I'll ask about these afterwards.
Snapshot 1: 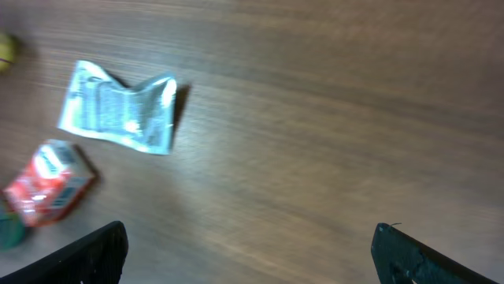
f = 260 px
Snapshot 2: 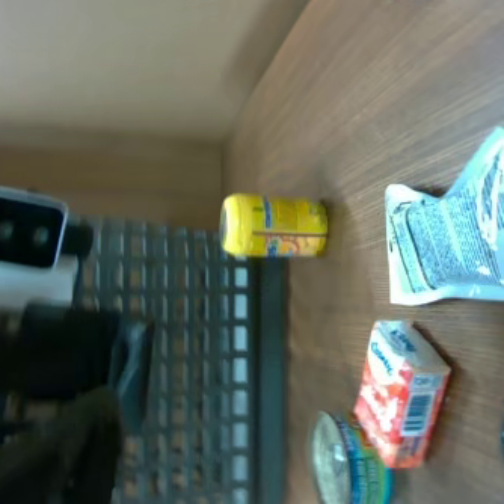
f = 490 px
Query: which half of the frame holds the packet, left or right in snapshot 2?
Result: right
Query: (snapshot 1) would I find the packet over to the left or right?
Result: left
